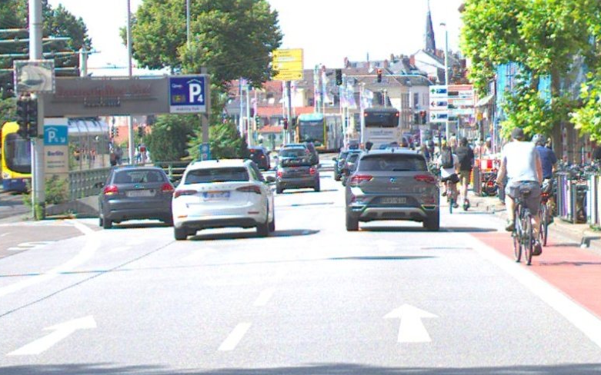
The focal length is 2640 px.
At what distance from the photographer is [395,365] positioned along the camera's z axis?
17.8 metres

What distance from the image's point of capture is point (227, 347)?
19901mm

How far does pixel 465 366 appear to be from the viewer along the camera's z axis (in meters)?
17.7

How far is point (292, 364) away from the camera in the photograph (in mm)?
18052

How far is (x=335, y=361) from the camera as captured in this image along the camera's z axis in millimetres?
18285

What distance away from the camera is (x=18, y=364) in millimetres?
18968

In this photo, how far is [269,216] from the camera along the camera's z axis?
48263mm

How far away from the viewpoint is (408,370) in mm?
17414

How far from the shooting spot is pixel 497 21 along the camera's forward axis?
7366cm
